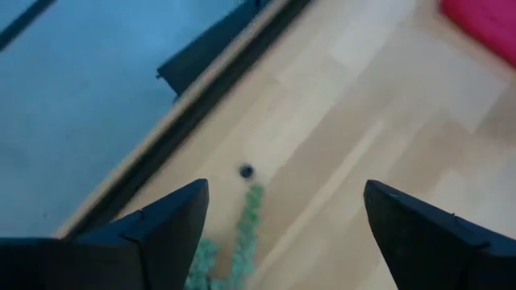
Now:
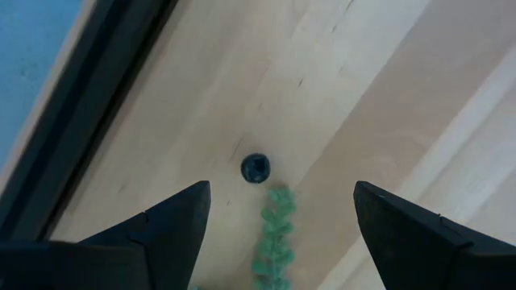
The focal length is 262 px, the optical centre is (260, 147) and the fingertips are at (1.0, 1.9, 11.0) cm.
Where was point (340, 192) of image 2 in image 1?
[297, 185]
